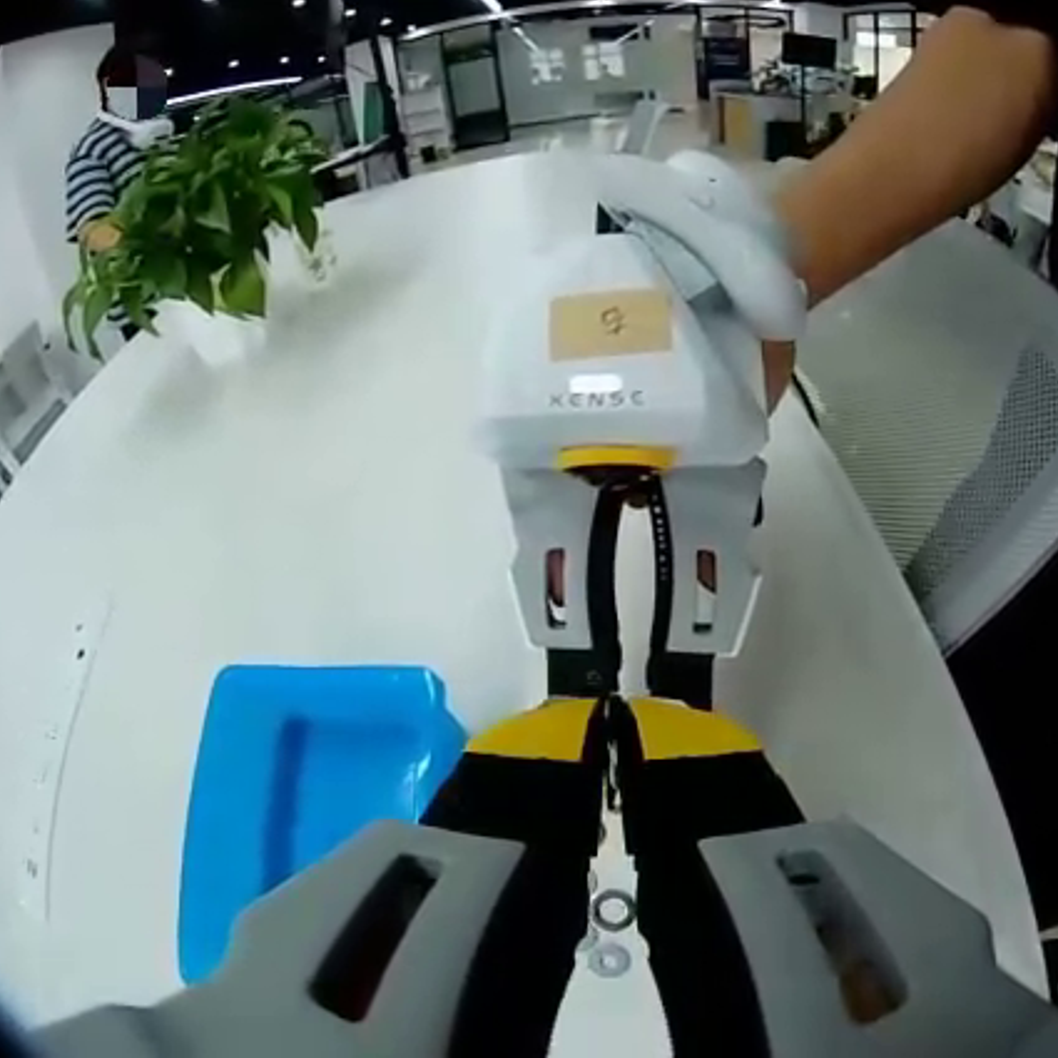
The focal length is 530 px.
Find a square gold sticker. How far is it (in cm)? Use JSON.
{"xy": [613, 324], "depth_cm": 10.4}
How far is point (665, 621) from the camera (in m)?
0.162
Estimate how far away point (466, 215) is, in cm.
92.9
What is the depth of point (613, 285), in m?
0.107
